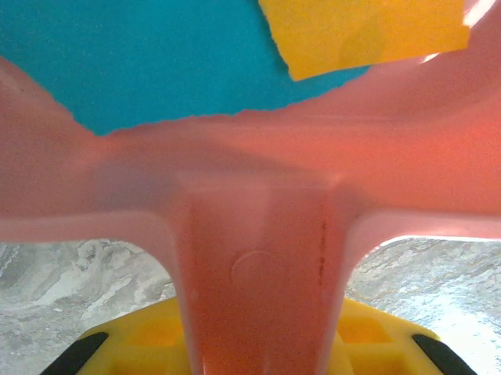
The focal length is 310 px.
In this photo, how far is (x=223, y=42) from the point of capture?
0.059 metres

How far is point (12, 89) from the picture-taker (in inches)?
2.42

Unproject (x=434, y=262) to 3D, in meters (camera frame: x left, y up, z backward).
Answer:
(-0.063, -0.026, -0.106)

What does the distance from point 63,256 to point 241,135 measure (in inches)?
2.92

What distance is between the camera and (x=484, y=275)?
111 mm

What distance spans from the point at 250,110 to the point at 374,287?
85 millimetres

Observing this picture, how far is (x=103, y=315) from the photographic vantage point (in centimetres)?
11.6

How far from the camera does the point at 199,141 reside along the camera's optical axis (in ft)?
0.200

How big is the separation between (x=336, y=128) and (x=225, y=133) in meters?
0.023

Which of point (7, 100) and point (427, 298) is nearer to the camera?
point (7, 100)

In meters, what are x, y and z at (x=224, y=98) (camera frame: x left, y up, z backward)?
(0.006, 0.018, -0.063)

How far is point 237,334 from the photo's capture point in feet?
0.202

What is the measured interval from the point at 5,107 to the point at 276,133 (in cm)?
5.4

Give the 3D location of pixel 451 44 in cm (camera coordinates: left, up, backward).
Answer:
(-4.0, 2.9, -6.1)

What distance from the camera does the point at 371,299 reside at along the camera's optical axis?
0.383 feet

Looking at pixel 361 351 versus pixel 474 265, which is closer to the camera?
pixel 361 351

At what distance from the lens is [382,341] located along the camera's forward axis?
6.6 centimetres

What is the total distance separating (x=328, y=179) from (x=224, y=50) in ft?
0.107

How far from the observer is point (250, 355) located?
0.063 metres
